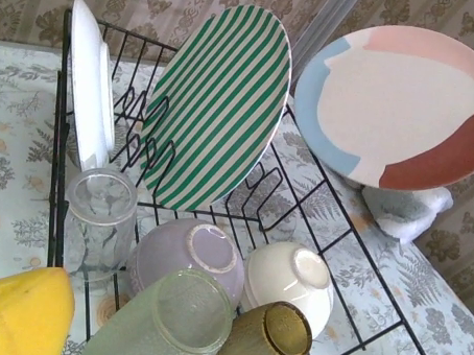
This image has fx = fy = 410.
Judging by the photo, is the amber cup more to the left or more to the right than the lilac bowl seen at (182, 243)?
right
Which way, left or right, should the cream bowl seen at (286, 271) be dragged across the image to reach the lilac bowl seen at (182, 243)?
left
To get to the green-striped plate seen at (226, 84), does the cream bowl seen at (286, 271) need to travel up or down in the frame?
up
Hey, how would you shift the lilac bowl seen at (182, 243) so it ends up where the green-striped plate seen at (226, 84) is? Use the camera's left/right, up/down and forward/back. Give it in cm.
right 2.9 cm, up 15.3 cm, forward 9.8 cm
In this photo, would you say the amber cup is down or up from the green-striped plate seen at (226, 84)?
down
